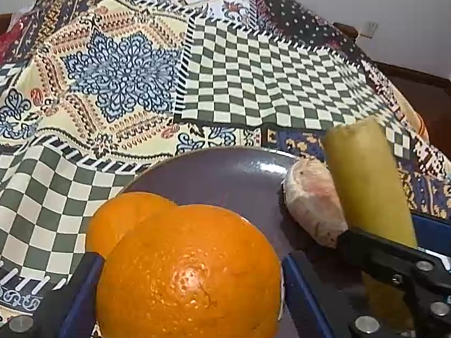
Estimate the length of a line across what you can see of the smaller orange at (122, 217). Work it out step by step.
Actual span ≈ 4.4 cm
Edge pixels: (85, 245), (154, 194)
Apparent span = √((154 - 85)² + (245 - 194)²) = 86 px
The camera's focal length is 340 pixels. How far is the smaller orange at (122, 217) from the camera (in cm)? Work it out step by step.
Depth = focal length · actual span / apparent span = 340 · 4.4 / 86 = 17.4 cm
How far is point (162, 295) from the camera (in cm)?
8.2
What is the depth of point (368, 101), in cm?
37.0
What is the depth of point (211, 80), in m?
0.341
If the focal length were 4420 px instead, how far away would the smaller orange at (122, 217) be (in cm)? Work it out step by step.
Depth = focal length · actual span / apparent span = 4420 · 4.4 / 86 = 226.1 cm
